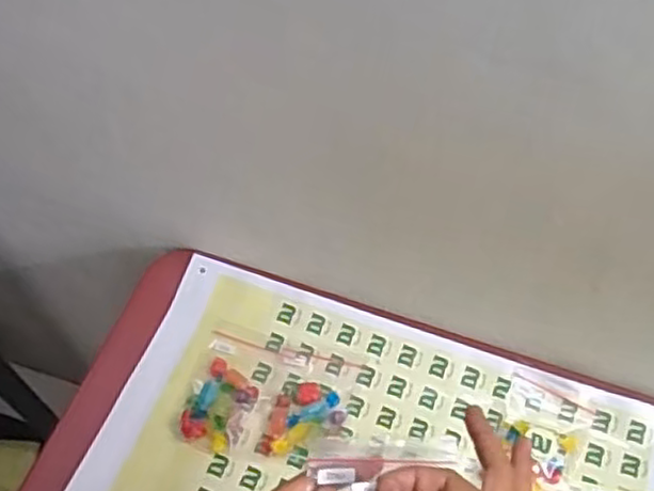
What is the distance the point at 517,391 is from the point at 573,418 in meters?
0.054

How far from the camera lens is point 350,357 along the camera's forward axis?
0.674m

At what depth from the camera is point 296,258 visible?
67.9 centimetres

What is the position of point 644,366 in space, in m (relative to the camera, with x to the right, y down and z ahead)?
(0.260, 0.099, 0.582)

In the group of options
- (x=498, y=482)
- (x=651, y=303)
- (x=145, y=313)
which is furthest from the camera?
(x=145, y=313)

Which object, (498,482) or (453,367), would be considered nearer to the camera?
(498,482)

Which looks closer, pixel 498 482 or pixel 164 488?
pixel 498 482

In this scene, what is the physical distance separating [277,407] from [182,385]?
0.091 metres

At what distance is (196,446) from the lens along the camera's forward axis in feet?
2.063

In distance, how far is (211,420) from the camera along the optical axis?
0.626 m

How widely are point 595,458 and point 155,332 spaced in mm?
415

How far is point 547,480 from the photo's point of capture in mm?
606

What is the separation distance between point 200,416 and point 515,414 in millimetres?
278

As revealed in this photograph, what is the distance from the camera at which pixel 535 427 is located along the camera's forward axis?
0.625 m

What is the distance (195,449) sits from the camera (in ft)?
2.062

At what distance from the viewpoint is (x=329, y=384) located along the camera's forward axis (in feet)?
2.184

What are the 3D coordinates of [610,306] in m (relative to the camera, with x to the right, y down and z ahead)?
(0.217, 0.047, 0.544)

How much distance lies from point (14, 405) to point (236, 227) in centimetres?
46.7

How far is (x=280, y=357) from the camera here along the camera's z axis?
2.232 feet

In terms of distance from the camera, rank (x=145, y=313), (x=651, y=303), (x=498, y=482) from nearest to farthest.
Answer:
1. (x=498, y=482)
2. (x=651, y=303)
3. (x=145, y=313)

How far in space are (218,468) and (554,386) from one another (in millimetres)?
305

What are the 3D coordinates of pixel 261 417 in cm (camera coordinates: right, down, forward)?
(-5.7, 15.1, 64.1)
